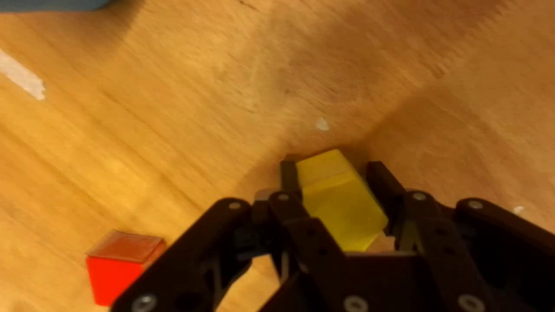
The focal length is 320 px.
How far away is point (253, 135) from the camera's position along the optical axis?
0.181 meters

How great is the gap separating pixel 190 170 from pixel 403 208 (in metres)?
0.124

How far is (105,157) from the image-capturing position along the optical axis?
203 millimetres

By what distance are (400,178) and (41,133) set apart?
0.224 metres

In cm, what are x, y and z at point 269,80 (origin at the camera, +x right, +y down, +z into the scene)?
(-0.5, -4.1, 17.1)

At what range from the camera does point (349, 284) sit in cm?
7.4

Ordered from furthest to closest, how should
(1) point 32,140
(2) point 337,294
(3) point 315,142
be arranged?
(1) point 32,140, (3) point 315,142, (2) point 337,294

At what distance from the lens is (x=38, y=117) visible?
0.663ft

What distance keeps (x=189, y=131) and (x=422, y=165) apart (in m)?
0.132

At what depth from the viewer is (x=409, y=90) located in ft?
0.525

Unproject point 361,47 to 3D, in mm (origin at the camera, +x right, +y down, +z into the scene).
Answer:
(41, -54, 158)

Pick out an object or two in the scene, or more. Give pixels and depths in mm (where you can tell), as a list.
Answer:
- yellow cube (342, 204): 142 mm
- small red cube (113, 273): 198 mm
- cup (52, 4)

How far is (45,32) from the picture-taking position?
0.185m

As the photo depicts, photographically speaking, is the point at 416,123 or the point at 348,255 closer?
the point at 348,255

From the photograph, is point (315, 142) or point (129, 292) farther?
point (315, 142)

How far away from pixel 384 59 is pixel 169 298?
0.459ft

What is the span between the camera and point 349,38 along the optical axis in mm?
158

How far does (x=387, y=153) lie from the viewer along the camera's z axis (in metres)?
0.171
